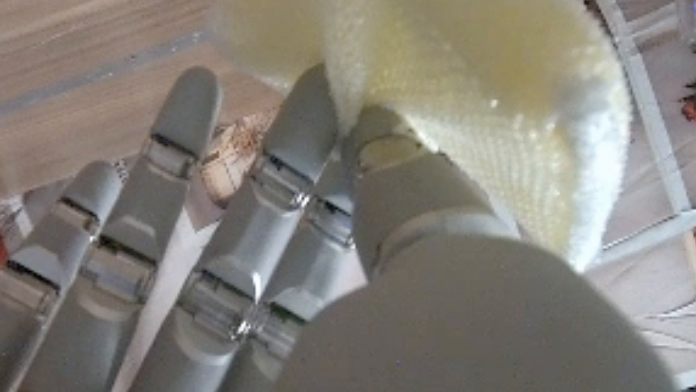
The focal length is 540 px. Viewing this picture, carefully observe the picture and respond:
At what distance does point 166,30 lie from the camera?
0.33 meters

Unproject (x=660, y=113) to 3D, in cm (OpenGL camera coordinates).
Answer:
(31.8, 7.0, -71.6)

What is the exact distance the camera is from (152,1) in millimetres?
293

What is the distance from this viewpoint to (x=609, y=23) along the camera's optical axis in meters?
0.72

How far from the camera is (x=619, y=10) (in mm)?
723

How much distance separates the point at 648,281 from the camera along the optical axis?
2.289ft

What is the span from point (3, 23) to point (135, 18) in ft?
0.24

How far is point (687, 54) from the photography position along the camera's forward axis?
72.8cm

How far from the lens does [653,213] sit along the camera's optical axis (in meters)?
0.70

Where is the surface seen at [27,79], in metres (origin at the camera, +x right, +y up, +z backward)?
(-0.193, 0.068, -0.308)

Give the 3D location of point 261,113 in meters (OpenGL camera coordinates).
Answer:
(-0.101, 0.085, -0.636)

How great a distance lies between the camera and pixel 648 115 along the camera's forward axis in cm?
71.3

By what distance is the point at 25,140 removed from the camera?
1.313 feet
